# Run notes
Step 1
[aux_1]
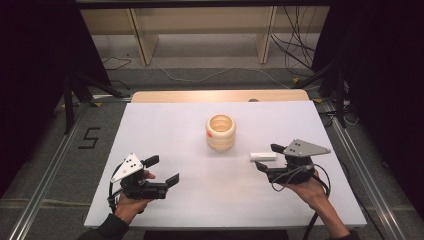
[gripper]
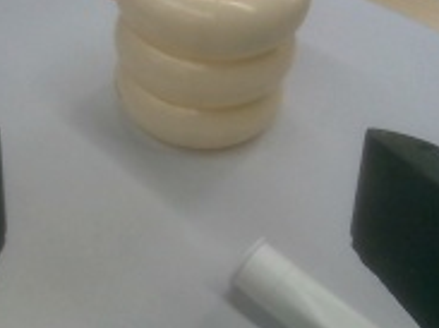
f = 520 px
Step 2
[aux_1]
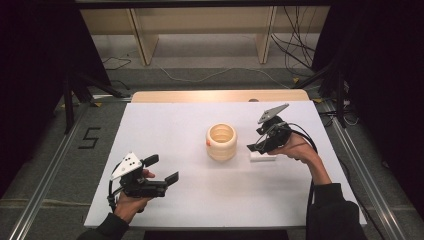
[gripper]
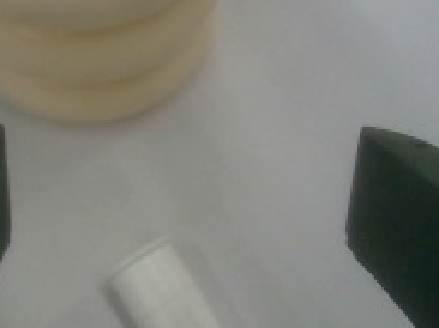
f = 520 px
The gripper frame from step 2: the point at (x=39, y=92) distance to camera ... 18 centimetres
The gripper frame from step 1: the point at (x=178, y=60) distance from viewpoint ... 27 centimetres
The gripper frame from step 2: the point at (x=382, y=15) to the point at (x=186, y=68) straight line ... 10 centimetres
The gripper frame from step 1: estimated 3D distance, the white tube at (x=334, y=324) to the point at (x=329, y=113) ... 16 centimetres
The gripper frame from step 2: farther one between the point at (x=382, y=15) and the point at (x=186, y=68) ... the point at (x=382, y=15)
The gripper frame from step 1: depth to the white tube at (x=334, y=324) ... 23 centimetres
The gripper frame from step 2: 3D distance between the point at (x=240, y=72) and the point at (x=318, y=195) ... 6 centimetres
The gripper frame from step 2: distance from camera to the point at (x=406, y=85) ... 24 centimetres
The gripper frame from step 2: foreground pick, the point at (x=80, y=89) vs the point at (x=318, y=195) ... the point at (x=80, y=89)
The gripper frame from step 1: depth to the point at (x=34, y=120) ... 31 centimetres
